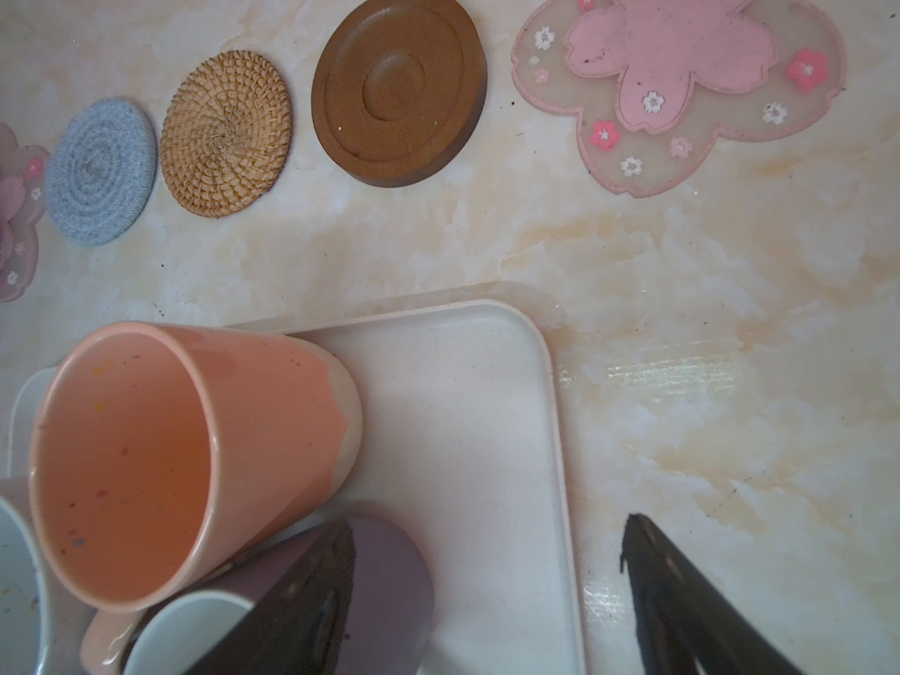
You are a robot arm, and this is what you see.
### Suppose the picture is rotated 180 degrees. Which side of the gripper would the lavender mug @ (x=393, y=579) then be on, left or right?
right

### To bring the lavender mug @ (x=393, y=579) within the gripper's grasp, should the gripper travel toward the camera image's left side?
yes

